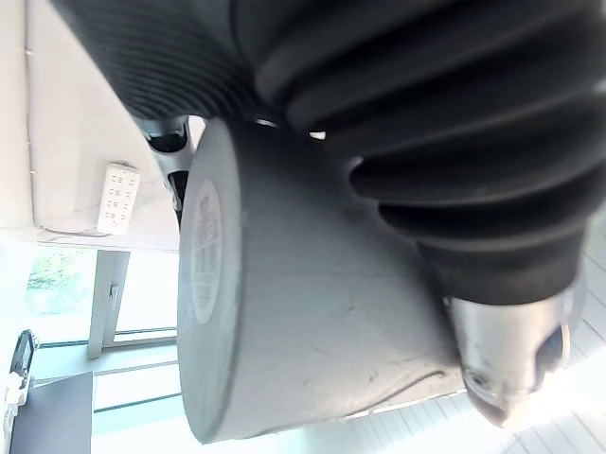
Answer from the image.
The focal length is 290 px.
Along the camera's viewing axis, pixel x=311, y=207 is 2.7in out.
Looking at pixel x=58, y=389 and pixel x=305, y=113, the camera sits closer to pixel x=305, y=113.
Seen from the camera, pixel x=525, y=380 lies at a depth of 2.7in.
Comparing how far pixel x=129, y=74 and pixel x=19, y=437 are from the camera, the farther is pixel x=19, y=437.
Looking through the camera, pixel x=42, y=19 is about 18.8in away.
